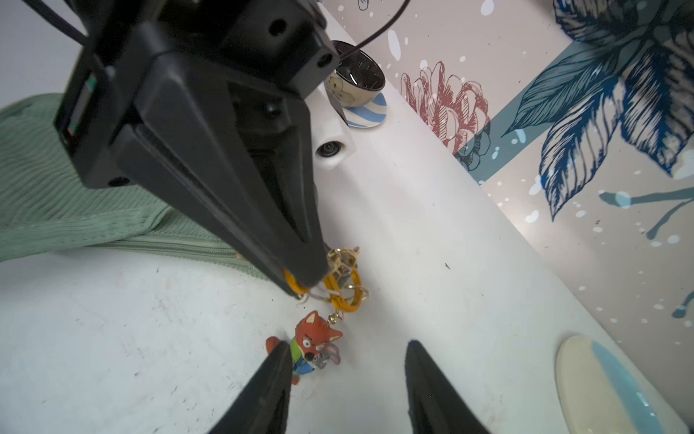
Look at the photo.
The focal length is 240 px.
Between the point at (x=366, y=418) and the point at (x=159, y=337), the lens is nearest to the point at (x=159, y=337).
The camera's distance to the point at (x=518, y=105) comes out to 46 cm.
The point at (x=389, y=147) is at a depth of 44 cm.
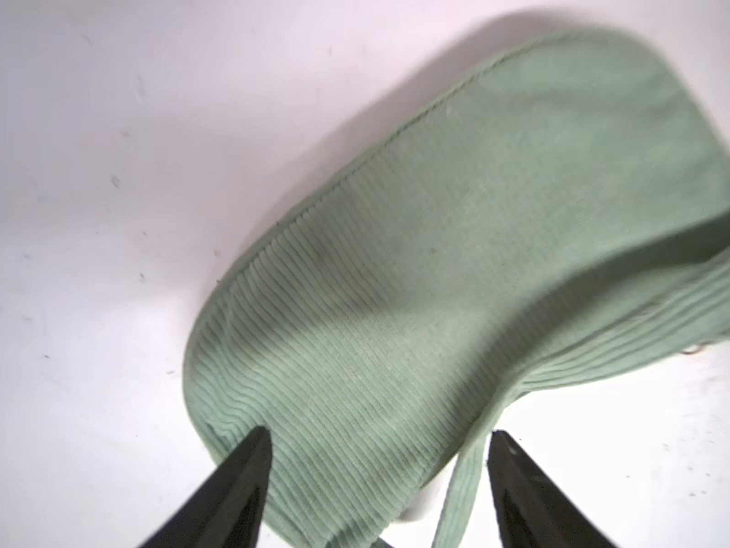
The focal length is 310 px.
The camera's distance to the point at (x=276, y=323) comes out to 15 cm.
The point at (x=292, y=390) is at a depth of 16 cm.
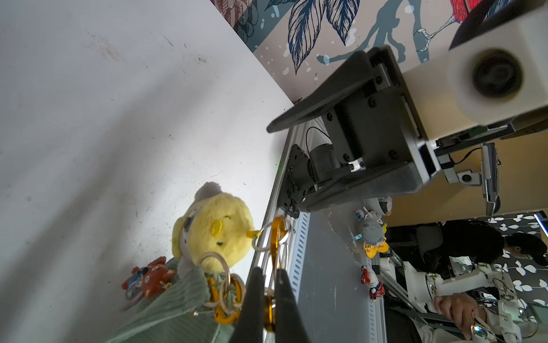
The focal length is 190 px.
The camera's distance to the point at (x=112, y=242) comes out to 23 cm.
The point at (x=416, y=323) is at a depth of 81 cm.
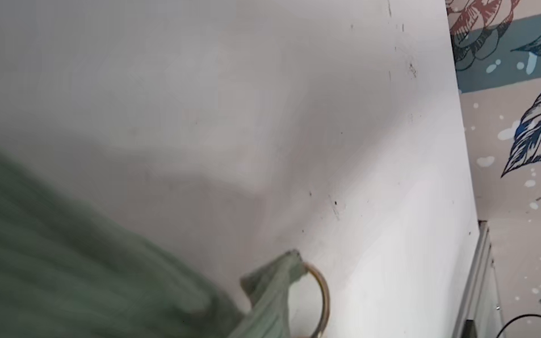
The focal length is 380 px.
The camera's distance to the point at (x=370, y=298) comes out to 25 cm.
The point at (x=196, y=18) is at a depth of 16 cm.
